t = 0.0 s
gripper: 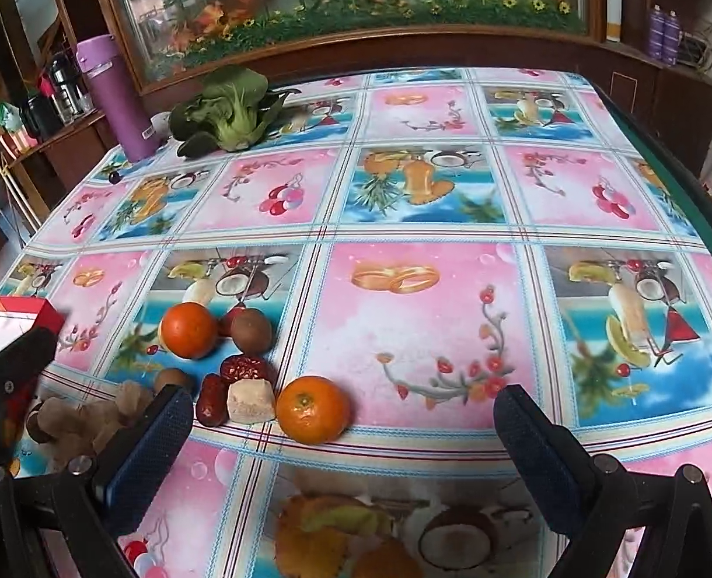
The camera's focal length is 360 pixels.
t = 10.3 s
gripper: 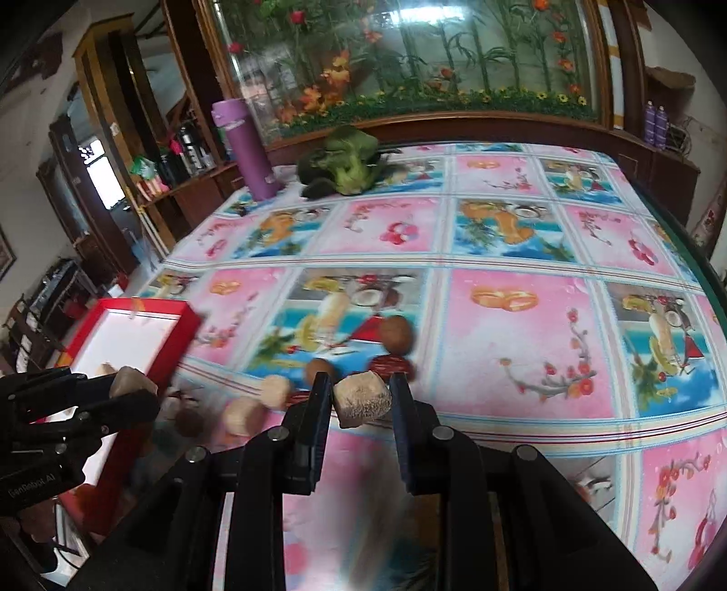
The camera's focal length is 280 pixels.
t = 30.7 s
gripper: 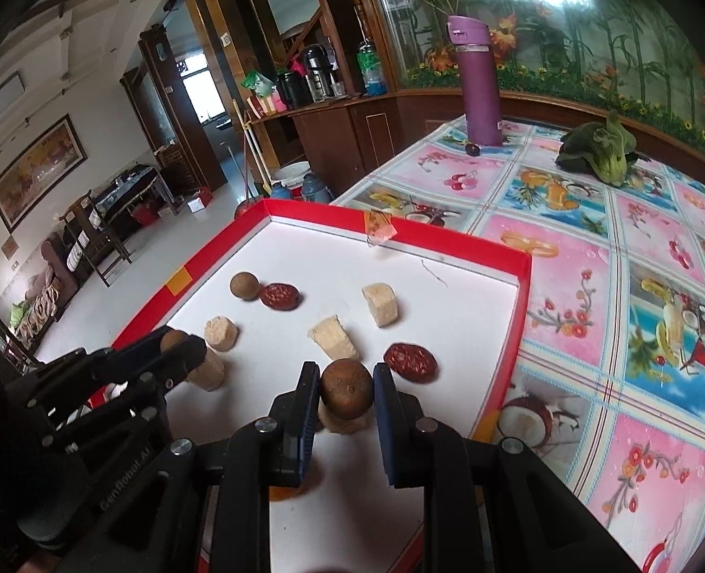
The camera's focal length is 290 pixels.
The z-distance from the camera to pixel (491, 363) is 146 mm.
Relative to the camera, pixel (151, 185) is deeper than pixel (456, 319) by 2468 mm.
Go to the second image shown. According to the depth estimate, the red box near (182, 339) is 236 mm from the camera.
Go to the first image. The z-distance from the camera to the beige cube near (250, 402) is 160 mm.
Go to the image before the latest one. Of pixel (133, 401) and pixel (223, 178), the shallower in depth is pixel (133, 401).
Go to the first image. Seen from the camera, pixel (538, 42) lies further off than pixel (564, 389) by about 713 mm.
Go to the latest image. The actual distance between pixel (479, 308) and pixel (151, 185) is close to 3700 mm.
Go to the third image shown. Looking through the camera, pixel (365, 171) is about 1441 mm away.
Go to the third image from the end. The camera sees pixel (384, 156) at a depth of 327 mm.
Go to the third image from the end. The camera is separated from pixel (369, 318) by 206 mm.
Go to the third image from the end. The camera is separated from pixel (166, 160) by 427 mm.
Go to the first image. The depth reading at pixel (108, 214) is 357 mm.
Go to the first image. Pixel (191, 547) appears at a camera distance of 126 mm.
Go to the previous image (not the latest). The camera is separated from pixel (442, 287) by 218 mm.
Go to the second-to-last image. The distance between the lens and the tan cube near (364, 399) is 110 mm.
